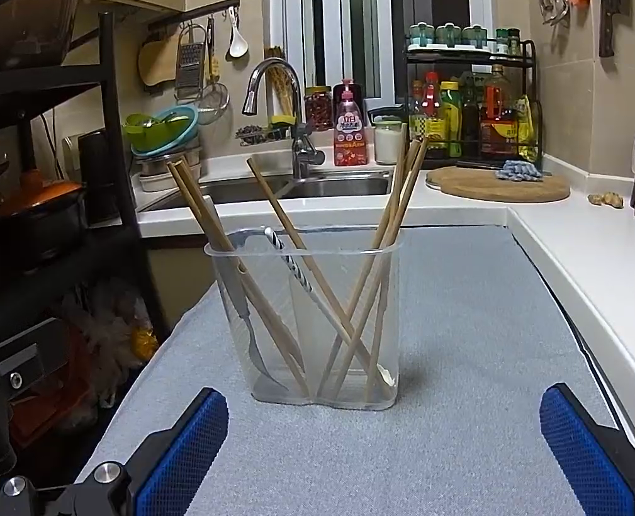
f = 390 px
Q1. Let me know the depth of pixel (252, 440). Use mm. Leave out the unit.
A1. 303

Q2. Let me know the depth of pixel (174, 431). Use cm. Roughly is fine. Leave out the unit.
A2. 9

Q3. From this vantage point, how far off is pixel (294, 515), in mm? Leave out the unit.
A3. 230

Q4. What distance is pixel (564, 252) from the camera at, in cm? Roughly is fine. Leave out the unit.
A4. 46

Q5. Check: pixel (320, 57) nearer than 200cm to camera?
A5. Yep.

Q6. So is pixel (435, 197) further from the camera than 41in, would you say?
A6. Nope.

